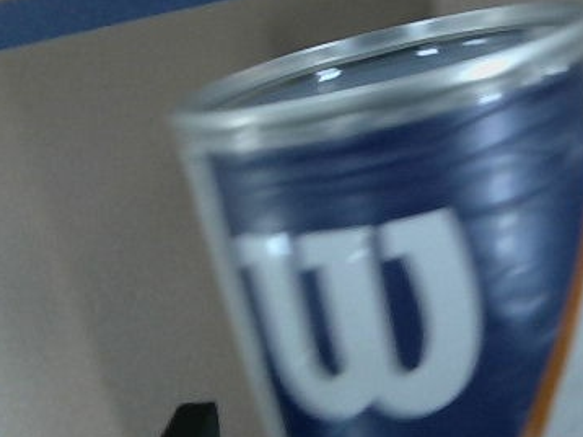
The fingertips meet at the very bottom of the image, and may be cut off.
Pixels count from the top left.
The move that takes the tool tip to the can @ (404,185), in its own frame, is 0.9 cm left, 5.5 cm up and 2.8 cm back.
